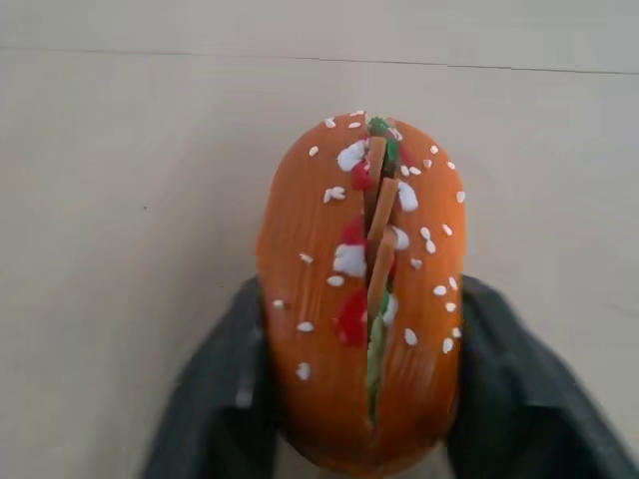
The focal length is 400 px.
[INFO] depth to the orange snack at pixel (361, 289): 0.065 m
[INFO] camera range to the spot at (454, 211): 0.079 m
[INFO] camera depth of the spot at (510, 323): 0.065 m
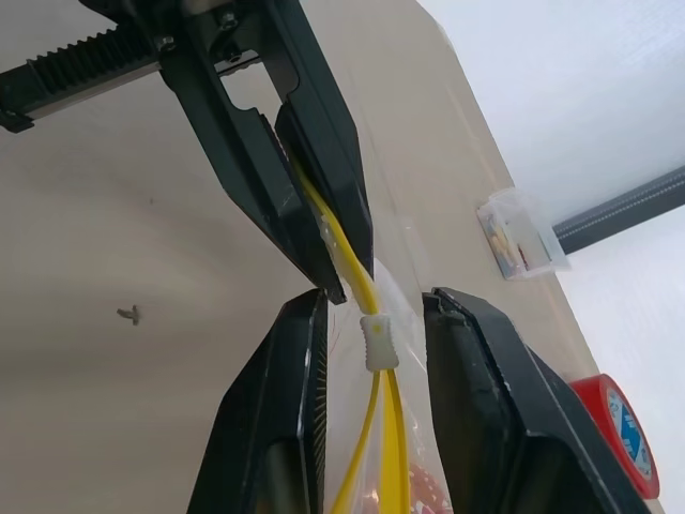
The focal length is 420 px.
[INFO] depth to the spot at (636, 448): 0.393 m
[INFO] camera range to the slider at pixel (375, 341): 0.093 m
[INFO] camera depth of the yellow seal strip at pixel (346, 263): 0.103 m
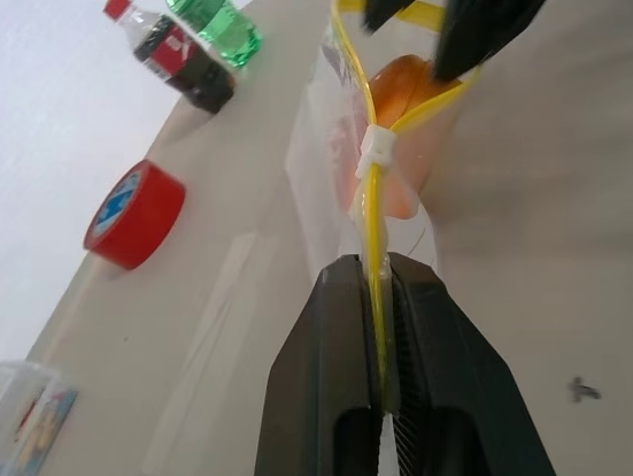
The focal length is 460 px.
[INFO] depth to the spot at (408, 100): 0.146 m
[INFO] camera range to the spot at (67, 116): 0.691 m
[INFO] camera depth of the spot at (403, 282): 0.079 m
